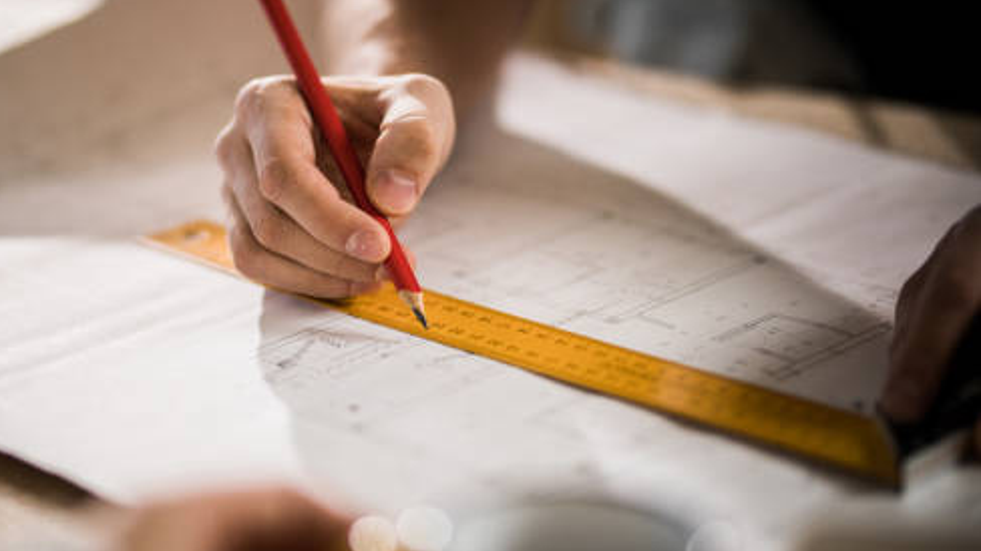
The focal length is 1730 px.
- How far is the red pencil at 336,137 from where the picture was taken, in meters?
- 0.707 meters
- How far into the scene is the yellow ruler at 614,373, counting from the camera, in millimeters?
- 633 millimeters
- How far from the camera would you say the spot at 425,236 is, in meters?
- 0.780 meters
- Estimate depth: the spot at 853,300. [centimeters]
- 69.5 centimeters
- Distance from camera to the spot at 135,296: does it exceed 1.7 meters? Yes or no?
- no
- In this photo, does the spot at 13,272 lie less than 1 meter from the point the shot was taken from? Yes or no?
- yes
